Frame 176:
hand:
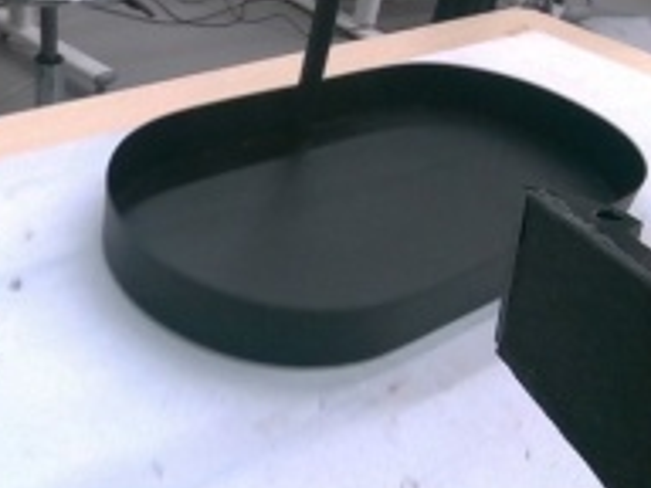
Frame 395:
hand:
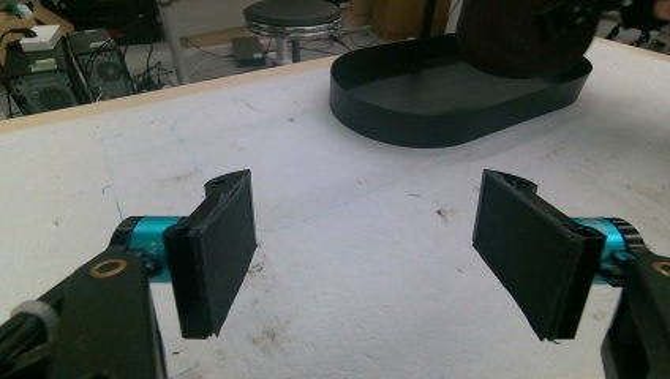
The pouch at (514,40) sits 264 mm from the camera.
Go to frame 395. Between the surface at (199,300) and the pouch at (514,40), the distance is 291 mm.
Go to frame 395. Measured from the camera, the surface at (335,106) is 302 mm away.
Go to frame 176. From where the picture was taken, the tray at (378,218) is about 370 mm away.
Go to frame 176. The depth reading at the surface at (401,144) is 441 mm.
